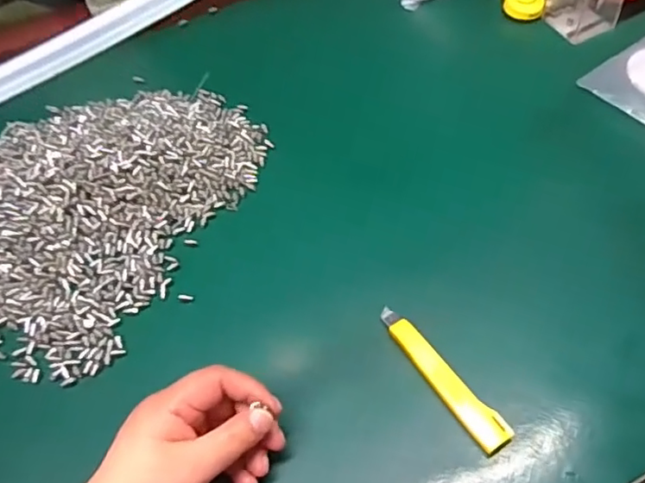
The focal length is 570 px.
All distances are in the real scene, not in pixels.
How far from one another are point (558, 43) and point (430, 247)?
0.808 ft

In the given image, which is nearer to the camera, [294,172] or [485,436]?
[485,436]

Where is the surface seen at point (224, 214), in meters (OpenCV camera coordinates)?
(-0.078, -0.019, 0.508)

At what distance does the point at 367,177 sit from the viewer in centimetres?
55.3

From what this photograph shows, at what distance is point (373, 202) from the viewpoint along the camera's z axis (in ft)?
1.813

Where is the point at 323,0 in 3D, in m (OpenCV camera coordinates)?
(0.008, -0.258, 0.676)

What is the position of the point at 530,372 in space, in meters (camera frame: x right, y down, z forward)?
(0.198, 0.124, 0.511)

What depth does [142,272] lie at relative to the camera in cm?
47.5

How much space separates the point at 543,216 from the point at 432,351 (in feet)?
0.704

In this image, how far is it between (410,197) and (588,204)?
0.543ft

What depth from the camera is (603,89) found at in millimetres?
523

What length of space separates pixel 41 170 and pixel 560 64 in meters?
0.471

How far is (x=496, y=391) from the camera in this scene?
51.8 cm

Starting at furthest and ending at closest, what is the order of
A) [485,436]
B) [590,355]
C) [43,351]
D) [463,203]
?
1. [463,203]
2. [590,355]
3. [43,351]
4. [485,436]

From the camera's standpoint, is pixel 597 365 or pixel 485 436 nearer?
pixel 485 436

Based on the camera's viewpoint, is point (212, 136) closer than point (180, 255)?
No

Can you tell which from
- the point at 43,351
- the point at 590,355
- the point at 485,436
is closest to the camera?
the point at 485,436

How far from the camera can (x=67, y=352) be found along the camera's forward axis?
1.449 feet

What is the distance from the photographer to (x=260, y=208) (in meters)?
0.520

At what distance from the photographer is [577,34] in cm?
58.3

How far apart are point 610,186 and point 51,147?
48.1cm

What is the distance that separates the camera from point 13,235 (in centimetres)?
49.2

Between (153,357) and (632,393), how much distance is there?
0.406 m
